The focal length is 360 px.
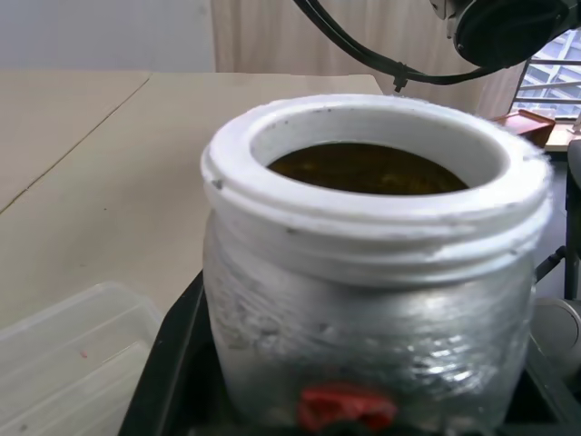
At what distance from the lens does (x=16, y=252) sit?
26.2 centimetres

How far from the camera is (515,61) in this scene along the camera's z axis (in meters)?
0.23

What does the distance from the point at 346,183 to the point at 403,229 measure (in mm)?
26

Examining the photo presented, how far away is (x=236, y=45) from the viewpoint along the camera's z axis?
1.12 meters

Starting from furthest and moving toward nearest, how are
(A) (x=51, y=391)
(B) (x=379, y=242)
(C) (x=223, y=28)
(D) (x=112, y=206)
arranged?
(C) (x=223, y=28)
(D) (x=112, y=206)
(A) (x=51, y=391)
(B) (x=379, y=242)

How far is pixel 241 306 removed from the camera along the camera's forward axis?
0.208 feet

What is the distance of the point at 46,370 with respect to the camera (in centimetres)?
19.1

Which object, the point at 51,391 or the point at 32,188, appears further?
the point at 32,188

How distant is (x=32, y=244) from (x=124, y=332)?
0.13 meters

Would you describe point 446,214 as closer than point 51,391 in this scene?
Yes

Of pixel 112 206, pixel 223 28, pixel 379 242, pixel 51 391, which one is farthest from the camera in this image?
pixel 223 28

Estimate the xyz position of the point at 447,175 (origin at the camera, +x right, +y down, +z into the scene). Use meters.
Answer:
(0.029, -0.008, 0.067)

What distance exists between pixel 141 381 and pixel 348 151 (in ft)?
0.18

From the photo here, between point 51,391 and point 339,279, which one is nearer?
point 339,279

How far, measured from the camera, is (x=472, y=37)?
224 millimetres

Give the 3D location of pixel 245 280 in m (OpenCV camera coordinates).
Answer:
(-0.008, 0.011, 0.062)

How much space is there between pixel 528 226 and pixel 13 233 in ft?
1.12

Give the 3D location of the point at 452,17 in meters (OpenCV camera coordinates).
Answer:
(0.103, -0.128, 0.225)

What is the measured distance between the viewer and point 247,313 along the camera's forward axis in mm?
63

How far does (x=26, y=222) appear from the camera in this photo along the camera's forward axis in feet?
0.95

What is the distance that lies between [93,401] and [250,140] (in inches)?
7.28

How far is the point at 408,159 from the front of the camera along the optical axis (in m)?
0.07

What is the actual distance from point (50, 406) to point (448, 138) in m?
0.22
